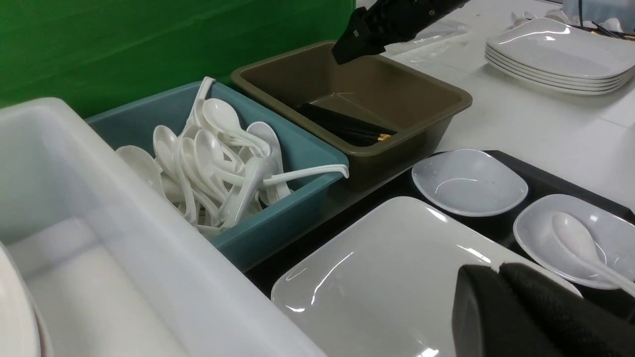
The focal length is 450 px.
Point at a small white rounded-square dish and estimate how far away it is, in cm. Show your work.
Position in the image: (462, 179)
Edges: (413, 182), (525, 182)
Size in the image = 525 - 413 = 112 px
True size: about 13.7 cm
Distance from the camera = focal length * true size / size in the image = 450 * 13.7 / 112 = 55.0 cm
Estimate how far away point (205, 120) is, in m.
0.582
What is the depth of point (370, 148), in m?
0.526
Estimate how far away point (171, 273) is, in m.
0.358
